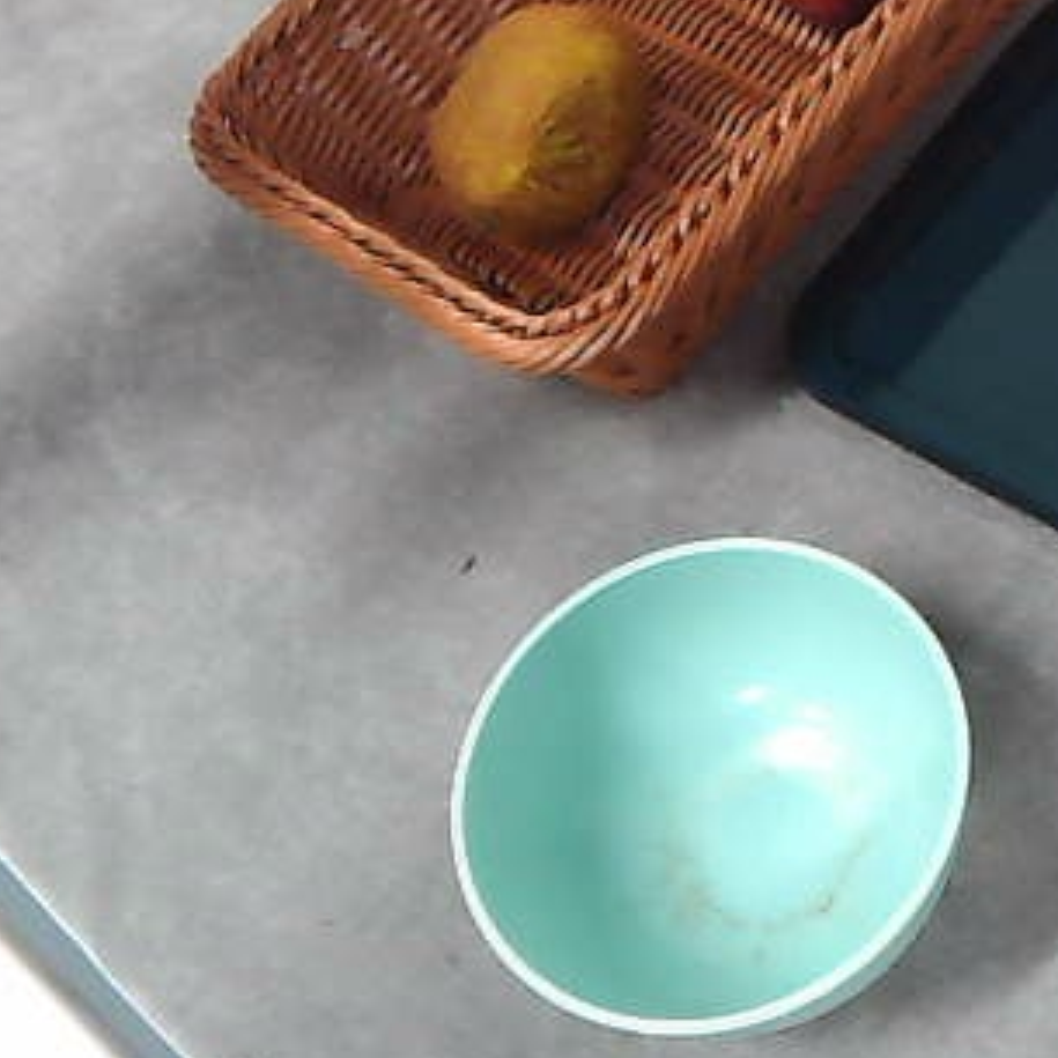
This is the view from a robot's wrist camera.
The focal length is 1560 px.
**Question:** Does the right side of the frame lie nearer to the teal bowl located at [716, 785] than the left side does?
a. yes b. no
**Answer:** a

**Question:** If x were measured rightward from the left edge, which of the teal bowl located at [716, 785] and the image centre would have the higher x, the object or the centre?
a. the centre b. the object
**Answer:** b

